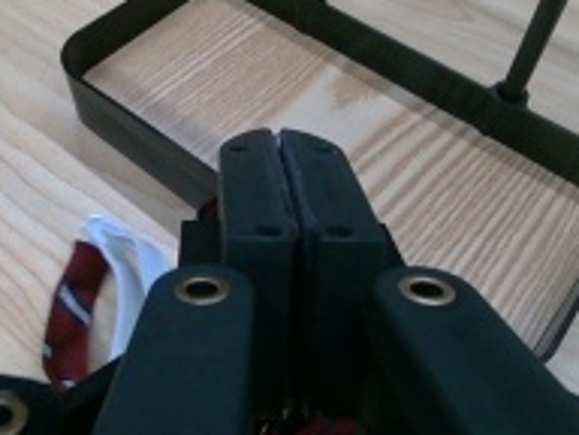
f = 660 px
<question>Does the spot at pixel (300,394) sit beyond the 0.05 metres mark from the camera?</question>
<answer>Yep</answer>
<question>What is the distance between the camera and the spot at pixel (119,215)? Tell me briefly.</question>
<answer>Around 0.237 metres.</answer>
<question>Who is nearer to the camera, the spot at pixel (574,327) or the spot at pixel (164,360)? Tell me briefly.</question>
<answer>the spot at pixel (164,360)</answer>
